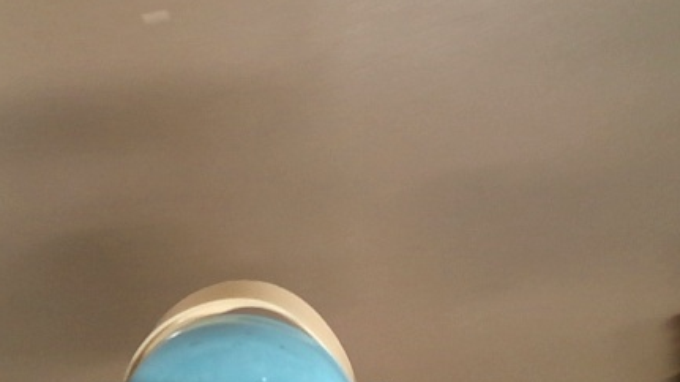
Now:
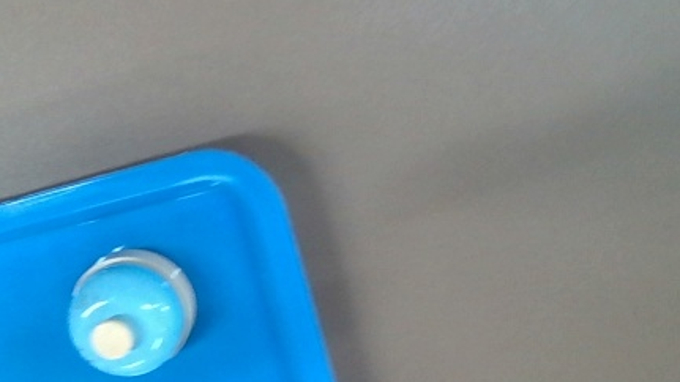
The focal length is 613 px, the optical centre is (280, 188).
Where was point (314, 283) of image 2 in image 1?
out of view
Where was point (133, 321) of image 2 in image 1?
out of view
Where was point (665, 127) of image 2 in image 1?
[194, 278]
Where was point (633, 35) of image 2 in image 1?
[170, 188]
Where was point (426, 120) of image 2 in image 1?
out of view
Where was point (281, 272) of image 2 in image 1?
out of view
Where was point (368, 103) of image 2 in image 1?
out of view
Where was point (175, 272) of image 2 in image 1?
out of view
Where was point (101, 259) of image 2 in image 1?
out of view
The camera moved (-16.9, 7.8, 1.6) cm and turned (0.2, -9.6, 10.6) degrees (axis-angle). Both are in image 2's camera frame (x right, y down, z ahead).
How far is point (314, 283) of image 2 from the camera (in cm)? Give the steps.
Same point in image 1: out of view, so can't triangulate
Depth: about 32.5 cm
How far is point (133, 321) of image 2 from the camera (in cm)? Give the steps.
Same point in image 1: out of view, so can't triangulate
Depth: about 29.4 cm
